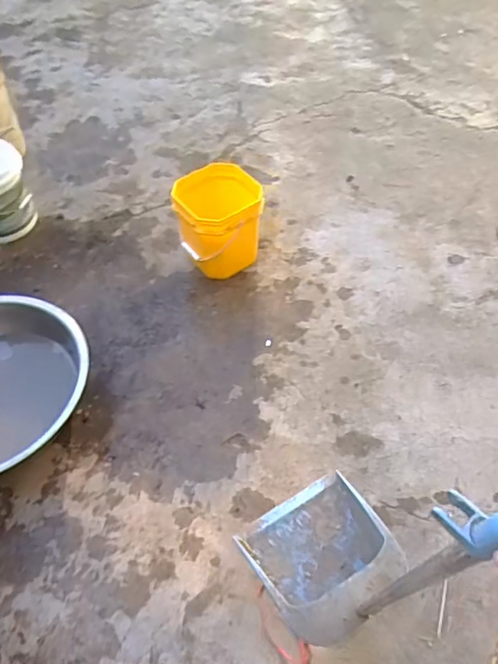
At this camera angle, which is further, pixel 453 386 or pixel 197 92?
pixel 197 92

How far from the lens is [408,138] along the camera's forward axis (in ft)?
7.014

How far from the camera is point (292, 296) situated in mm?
1667

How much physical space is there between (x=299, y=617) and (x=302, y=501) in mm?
244

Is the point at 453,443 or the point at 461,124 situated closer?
the point at 453,443

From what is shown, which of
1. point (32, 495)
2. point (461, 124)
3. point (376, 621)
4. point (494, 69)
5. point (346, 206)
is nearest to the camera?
point (376, 621)

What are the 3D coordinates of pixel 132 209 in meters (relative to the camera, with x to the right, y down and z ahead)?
(-0.427, -0.447, 1.931)

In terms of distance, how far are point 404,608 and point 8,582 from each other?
34.77 inches

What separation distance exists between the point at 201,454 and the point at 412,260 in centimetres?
93.3

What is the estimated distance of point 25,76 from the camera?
8.157 feet

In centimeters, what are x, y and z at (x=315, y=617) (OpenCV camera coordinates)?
(11.8, 51.0, 94.3)

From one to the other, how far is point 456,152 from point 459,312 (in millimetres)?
792

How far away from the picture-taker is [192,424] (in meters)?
1.424

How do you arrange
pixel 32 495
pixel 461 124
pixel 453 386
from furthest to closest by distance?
pixel 461 124
pixel 453 386
pixel 32 495

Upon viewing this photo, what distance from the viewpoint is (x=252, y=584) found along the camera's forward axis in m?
1.174

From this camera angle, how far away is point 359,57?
2491 mm

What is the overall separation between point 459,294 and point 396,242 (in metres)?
0.276

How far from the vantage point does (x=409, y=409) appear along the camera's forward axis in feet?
4.677

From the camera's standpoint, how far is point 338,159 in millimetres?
2055

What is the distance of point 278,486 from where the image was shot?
130.8 cm

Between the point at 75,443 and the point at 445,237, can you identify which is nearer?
the point at 75,443

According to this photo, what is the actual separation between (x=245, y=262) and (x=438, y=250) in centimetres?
64.2

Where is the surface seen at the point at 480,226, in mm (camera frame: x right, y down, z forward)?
(797, -364, 1821)
